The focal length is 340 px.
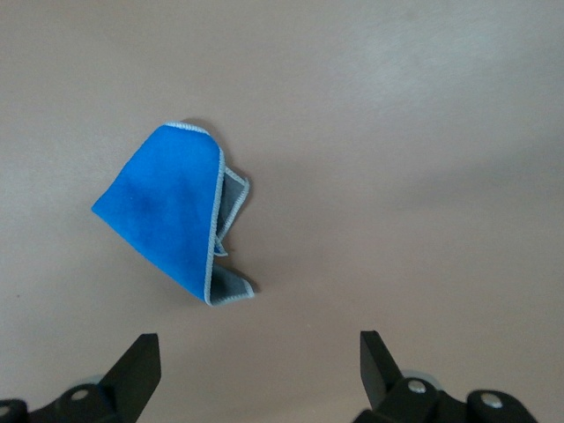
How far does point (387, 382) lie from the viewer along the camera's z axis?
11.3 cm

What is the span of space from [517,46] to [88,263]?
48.3 cm

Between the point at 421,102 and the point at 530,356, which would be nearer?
the point at 421,102

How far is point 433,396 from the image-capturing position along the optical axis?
10.0 cm

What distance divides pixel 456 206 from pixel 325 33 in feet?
0.678

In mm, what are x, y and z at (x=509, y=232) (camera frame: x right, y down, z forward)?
(225, 19, 338)

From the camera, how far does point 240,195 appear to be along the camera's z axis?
0.341 metres

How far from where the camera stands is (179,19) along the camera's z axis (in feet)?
1.031

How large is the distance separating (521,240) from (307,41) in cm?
28.5

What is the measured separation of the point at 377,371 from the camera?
120mm

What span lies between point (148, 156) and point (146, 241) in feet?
0.286

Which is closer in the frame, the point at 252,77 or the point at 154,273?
the point at 252,77

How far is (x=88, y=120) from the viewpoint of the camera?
1.131 feet

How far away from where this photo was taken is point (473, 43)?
0.299m

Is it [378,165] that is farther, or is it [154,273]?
[154,273]

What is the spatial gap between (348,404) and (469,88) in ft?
1.203

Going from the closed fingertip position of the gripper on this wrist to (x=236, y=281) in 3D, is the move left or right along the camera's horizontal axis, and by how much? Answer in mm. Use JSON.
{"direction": "left", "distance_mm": 41}

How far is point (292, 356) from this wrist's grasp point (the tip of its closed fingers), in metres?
0.253

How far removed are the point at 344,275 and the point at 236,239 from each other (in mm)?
121

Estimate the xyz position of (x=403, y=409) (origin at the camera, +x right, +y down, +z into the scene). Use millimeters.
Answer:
(33, 55, 94)

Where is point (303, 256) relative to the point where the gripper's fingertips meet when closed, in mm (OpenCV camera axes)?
(31, -14, 198)

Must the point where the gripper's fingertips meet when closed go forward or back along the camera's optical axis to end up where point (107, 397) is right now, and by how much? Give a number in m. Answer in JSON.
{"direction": "back", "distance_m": 0.056}

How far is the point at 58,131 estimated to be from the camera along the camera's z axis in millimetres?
350

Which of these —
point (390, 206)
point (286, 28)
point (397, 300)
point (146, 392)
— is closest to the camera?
point (146, 392)

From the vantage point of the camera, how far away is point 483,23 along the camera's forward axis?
0.295 meters

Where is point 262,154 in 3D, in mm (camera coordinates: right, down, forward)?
(-22, -58, 340)

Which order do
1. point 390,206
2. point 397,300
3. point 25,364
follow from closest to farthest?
point 390,206 → point 397,300 → point 25,364
